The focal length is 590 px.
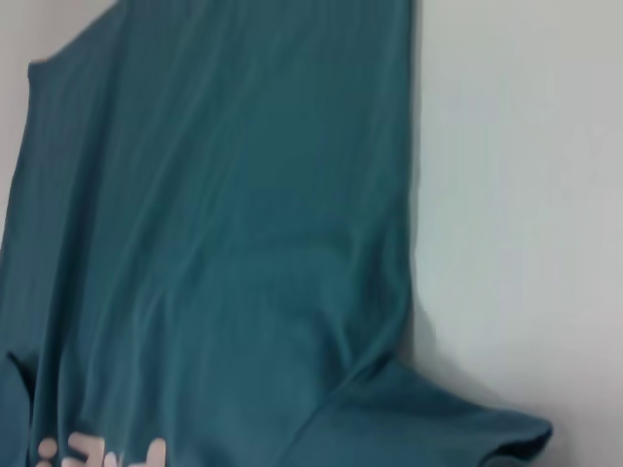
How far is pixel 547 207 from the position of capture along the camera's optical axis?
270 millimetres

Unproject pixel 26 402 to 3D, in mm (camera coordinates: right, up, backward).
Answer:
(-236, -135, -483)

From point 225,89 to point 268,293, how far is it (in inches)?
7.42

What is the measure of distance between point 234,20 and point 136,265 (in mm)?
213

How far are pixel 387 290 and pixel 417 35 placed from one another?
0.515 feet

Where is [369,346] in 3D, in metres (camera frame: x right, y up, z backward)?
(0.027, -0.058, -0.306)

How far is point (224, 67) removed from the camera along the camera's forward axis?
1.555ft

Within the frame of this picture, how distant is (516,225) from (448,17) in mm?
140

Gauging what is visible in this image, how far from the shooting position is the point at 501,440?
233 mm

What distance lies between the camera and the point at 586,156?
266mm

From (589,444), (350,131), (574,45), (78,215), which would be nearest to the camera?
(589,444)

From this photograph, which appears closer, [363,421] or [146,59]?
[363,421]

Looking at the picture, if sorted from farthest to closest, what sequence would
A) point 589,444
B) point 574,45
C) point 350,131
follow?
point 350,131 → point 574,45 → point 589,444

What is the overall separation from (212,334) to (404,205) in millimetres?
150

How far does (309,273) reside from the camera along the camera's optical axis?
34.3 centimetres

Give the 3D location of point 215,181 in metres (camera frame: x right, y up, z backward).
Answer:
(-0.075, 0.040, -0.433)

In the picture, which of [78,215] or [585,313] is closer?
[585,313]

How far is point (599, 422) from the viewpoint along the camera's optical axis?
0.755ft

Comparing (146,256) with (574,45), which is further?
(146,256)

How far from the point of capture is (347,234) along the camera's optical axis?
0.336 meters

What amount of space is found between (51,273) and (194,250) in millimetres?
198

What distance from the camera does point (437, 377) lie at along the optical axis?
281 millimetres

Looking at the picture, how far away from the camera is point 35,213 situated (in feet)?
1.982
